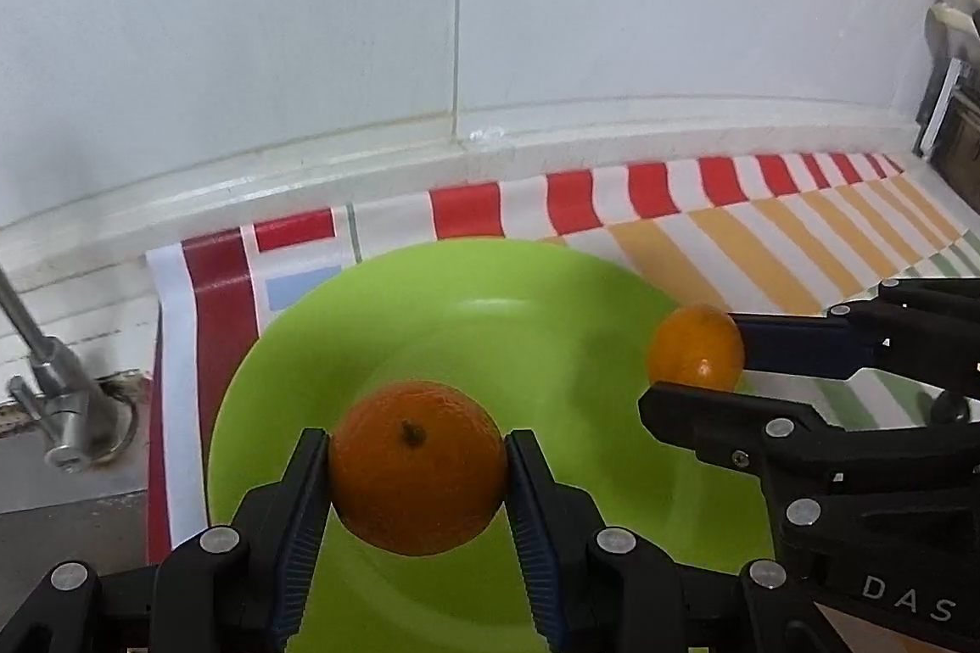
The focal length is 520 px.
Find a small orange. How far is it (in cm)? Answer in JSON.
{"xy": [415, 455], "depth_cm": 9.7}
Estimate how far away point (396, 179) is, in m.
0.274
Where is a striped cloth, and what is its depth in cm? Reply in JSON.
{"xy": [750, 234], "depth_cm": 29.9}
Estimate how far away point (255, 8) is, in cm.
20.1
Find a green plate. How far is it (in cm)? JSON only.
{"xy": [429, 647], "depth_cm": 13.6}
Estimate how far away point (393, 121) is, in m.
0.267
